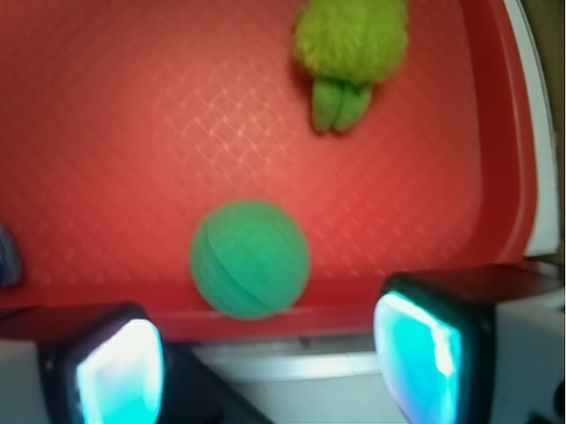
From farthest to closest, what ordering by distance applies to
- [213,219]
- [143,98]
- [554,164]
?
[554,164]
[143,98]
[213,219]

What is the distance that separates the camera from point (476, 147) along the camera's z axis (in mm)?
134

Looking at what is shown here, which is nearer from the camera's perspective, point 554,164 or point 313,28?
point 313,28

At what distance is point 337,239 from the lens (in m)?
0.13

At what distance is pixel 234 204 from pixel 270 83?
0.208 ft

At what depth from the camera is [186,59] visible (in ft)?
0.41

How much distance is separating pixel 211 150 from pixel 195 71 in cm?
3.6

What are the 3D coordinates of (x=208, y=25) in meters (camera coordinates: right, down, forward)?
(-0.027, -0.085, 0.126)

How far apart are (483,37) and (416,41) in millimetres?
32

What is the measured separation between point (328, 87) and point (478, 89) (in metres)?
0.08

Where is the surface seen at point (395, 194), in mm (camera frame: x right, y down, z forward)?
(58, -10, 131)

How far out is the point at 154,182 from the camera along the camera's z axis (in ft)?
0.40

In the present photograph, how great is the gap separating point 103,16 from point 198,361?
154mm

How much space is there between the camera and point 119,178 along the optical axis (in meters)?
0.12

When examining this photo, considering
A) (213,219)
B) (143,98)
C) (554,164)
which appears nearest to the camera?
(213,219)

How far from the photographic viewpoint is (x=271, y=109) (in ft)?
0.42

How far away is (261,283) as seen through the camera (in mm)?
87

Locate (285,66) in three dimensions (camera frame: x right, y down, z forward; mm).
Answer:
(7, -66, 128)

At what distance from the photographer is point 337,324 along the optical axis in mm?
111

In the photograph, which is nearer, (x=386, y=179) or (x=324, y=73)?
(x=324, y=73)

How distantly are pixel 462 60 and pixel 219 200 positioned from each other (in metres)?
0.14

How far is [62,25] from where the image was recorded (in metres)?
0.12
